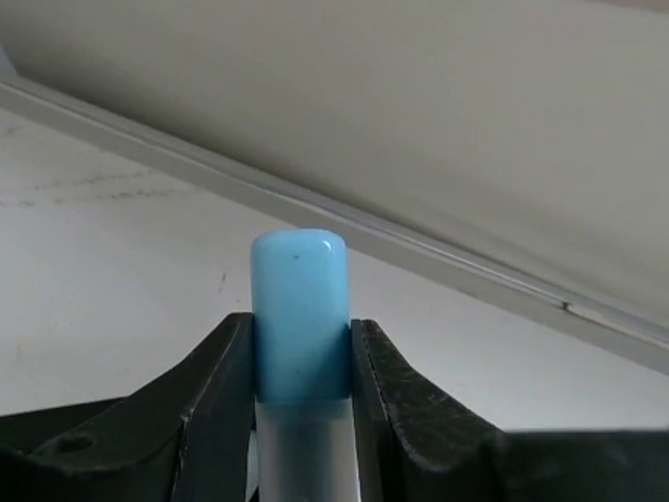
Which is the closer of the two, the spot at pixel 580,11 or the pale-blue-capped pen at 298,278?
The pale-blue-capped pen at 298,278
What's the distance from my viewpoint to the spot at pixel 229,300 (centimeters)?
40.7 centimeters
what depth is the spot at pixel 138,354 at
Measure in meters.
0.373 meters
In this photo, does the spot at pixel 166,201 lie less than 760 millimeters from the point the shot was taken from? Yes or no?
Yes
